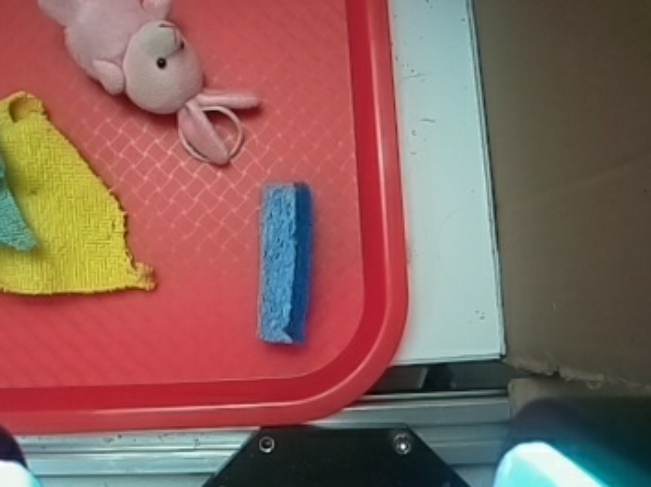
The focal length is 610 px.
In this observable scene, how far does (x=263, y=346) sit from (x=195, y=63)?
5.60 inches

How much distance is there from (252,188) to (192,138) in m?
0.039

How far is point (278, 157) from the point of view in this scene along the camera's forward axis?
0.998ft

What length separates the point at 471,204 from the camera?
315mm

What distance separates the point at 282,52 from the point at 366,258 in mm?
113

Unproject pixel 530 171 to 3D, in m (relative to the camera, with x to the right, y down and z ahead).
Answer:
(0.089, -0.031, 0.273)

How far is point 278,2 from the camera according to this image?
12.19 inches

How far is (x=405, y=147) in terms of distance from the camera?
1.030 feet

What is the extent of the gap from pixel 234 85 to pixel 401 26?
9.2 cm

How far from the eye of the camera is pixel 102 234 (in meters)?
0.283

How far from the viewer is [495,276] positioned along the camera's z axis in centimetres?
31.4

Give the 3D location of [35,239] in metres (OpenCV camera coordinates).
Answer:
(-0.131, -0.002, 0.262)

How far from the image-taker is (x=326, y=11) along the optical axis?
1.025 feet

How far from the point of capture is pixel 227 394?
11.28 inches

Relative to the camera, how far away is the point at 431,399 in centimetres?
31.1

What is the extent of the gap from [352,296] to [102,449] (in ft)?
0.476

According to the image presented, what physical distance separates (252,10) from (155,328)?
0.169 m

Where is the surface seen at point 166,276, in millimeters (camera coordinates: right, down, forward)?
(-77, 16, 293)
